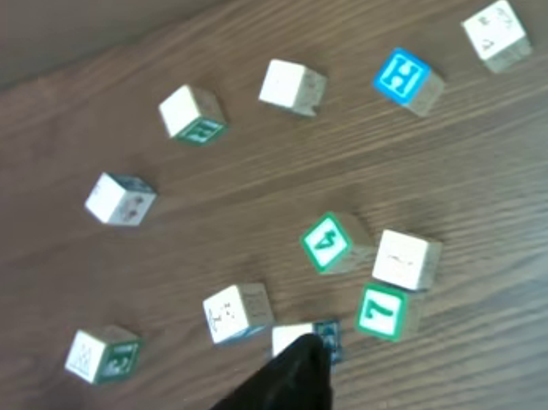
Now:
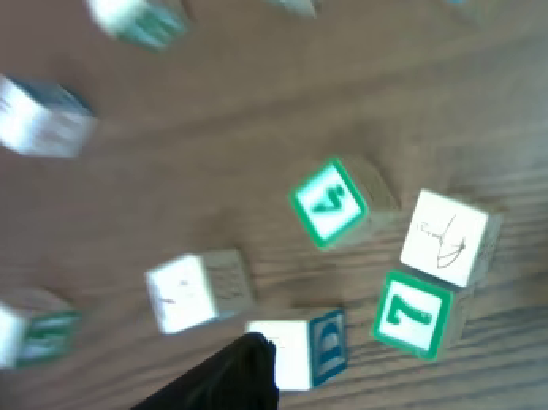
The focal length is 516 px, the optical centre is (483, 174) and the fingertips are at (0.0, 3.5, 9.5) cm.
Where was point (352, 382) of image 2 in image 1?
[345, 372]
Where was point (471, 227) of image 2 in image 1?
[417, 249]
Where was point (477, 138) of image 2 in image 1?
[423, 194]
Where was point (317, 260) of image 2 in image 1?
[319, 286]
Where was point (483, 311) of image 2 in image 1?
[431, 311]
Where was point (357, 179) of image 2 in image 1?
[344, 225]
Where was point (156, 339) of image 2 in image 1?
[201, 356]
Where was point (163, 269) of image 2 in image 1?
[214, 297]
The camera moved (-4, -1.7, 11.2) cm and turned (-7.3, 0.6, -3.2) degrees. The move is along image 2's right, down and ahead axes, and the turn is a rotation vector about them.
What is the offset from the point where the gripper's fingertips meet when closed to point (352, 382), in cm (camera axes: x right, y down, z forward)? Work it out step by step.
Match in image 1: (345, 372)
Lens distortion: small
Without the rotation = (345, 372) rotated by (7.3, -0.6, 3.2) degrees = (336, 292)
Disparity in y = 292 - 382 = -90 px
Pixels from centre = 292 - 174 = 118 px
Depth = (focal length · move down - pixels from centre · move ahead) / disparity = (516 · (-1.7) - 118 · 11.2) / (-90) = (-877.2 - 1321.6) / (-90) = -2198.8 / (-90) = 24.4 cm
Right of the camera = (x - centre x) · depth / focal length = (352 - 483) · 24.4 / 516 = -6.2 cm
Down from the camera = (y - centre y) · depth / focal length = (382 - 174) · 24.4 / 516 = 9.8 cm
Offset = (right, down, depth) - fingertips = (-6.2, 9.8, 24.4) - (0.0, 3.5, 9.5) = (-6.2, 6.3, 14.9) cm
Between the fingers? no
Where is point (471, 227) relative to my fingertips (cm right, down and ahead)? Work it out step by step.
Match in image 1: (417, 249)
Lens distortion: small
Without the rotation = (417, 249) rotated by (7.3, -0.6, 3.2) degrees = (410, 179)
Disparity in x = 410 - 471 = -61 px
Pixels from centre = 410 - 483 = -73 px
Depth = (focal length · move right - pixels from centre · move ahead) / disparity = (516 · (-4) - (-73) · 11.2) / (-61) = (-2064 - (-817.6)) / (-61) = -1246.4 / (-61) = 20.4 cm
Right of the camera = (x - centre x) · depth / focal length = (471 - 483) · 20.4 / 516 = -0.5 cm
Down from the camera = (y - centre y) · depth / focal length = (227 - 174) · 20.4 / 516 = 2.1 cm
Offset = (right, down, depth) - fingertips = (-0.5, 2.1, 20.4) - (0.0, 3.5, 9.5) = (-0.5, -1.4, 10.9) cm
Between the fingers? no
